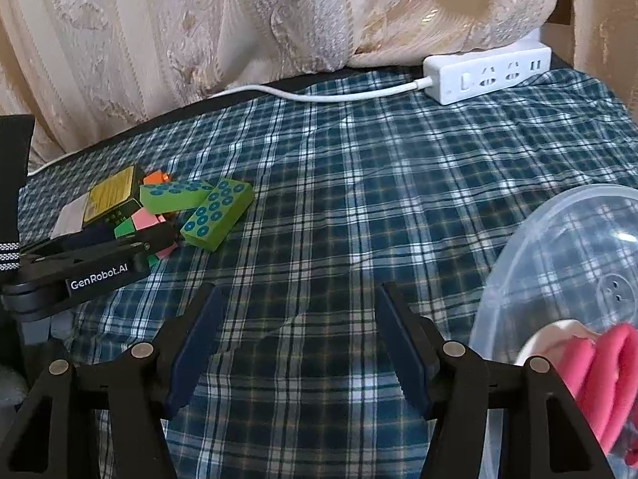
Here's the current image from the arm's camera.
If someone looked at this image through the back of the sheet, on which side of the white power strip would they see the dotted green block at pixel (x=224, y=206), left or right?
Options: right | left
right
If the photo is revealed on screen with an upward wipe, which of the dotted green block at pixel (x=224, y=206) or the white power strip shows up first?
Options: the white power strip | the dotted green block
the dotted green block
Suppose the white power strip was accidentally set down in the dotted green block at pixel (x=224, y=206)'s spot. To return it, should it go right or left in this view?
Options: right | left
right
